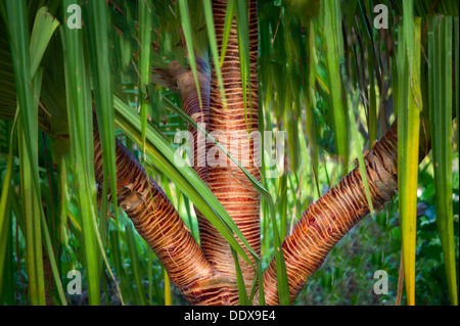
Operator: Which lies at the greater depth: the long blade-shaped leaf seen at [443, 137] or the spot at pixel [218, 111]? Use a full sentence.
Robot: Given the long blade-shaped leaf seen at [443, 137] and the spot at pixel [218, 111], the farther one from the lens is the spot at pixel [218, 111].
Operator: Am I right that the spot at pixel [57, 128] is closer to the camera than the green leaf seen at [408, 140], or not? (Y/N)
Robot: N
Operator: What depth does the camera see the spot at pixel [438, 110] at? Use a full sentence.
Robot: The spot at pixel [438, 110] lies at roughly 180 centimeters from the camera.
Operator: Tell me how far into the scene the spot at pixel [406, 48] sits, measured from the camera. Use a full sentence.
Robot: The spot at pixel [406, 48] is at a depth of 180 centimeters.
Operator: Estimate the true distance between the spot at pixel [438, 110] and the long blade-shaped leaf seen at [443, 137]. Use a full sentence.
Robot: The segment joining the spot at pixel [438, 110] and the long blade-shaped leaf seen at [443, 137] has a length of 8 centimeters.
